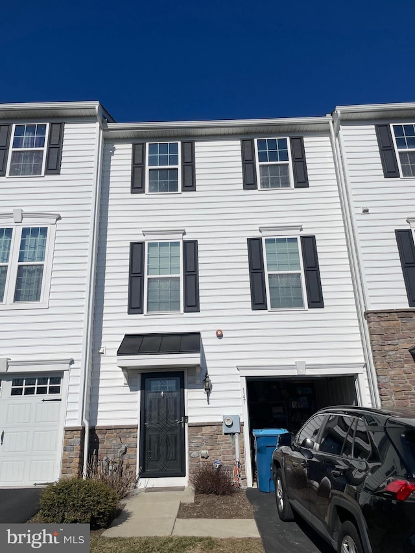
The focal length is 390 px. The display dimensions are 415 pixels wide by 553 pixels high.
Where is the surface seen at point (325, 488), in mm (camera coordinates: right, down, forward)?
(1180, 2114, 3920)

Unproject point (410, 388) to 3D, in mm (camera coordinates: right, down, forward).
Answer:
(4169, 2301, 8062)

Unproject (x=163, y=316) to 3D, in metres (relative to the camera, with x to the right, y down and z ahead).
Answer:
(-1.01, 0.93, 9.05)

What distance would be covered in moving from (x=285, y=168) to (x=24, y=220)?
6686mm

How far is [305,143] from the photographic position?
1052 cm

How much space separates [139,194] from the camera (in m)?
10.1

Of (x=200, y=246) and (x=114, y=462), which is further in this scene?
(x=200, y=246)

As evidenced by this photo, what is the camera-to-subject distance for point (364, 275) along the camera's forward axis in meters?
8.91

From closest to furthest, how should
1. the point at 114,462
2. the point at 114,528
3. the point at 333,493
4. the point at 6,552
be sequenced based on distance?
the point at 333,493, the point at 6,552, the point at 114,528, the point at 114,462

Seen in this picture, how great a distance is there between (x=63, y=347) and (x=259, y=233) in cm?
527

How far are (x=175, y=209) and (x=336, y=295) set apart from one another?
448cm

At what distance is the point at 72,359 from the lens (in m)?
8.39

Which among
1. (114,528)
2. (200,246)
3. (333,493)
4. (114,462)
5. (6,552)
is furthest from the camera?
(200,246)

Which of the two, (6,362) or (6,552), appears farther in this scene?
(6,362)

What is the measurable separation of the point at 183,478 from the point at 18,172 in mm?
8218

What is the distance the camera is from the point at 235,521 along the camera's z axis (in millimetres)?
5871

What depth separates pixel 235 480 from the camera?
785cm

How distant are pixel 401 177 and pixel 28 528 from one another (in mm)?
10304

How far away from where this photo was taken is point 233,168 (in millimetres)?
10336

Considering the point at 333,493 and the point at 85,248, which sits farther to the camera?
the point at 85,248

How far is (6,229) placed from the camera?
9.40 m

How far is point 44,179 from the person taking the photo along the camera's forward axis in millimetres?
9828

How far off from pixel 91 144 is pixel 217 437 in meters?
7.74
